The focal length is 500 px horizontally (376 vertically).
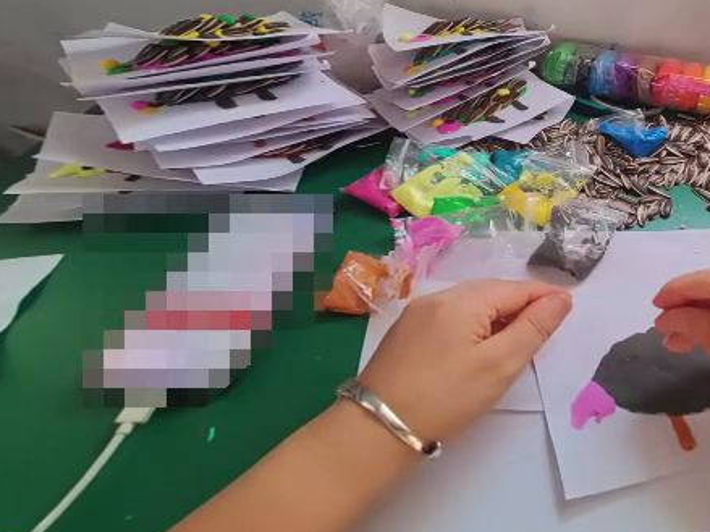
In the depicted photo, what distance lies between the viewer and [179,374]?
34.4 centimetres

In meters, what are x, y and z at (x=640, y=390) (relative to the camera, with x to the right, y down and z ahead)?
(0.151, 0.097, 0.282)

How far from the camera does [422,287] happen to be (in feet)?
1.13

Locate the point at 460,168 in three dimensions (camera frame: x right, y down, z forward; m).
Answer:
(0.071, -0.094, 0.397)

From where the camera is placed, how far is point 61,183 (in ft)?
1.55

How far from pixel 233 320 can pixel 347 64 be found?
0.29m

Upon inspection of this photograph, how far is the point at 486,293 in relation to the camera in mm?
266

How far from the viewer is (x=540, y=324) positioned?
0.884 feet

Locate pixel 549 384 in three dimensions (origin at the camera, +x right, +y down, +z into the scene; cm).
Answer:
(10.5, 9.1, 30.2)

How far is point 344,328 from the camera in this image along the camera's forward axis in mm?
371

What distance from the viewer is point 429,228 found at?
37.8 centimetres

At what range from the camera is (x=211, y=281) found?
0.50 m

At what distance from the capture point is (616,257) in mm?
329
